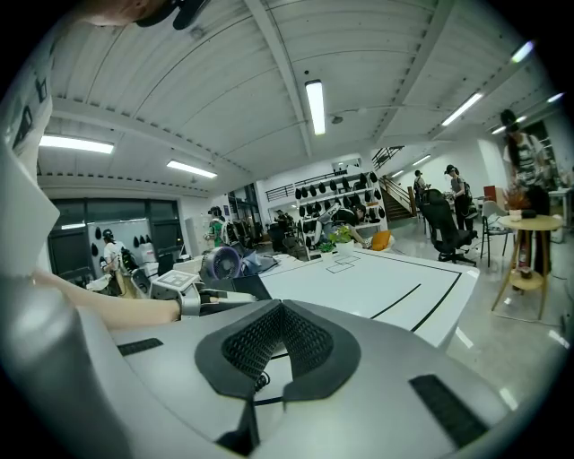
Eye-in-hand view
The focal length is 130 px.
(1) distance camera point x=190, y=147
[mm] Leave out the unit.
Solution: 1772
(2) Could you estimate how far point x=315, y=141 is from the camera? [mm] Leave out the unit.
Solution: 2718
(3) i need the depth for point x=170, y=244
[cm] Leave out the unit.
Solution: 293.0
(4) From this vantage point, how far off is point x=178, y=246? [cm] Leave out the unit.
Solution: 305.8
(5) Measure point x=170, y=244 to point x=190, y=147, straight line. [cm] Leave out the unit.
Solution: 250.6
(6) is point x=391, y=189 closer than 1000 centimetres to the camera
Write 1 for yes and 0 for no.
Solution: 1
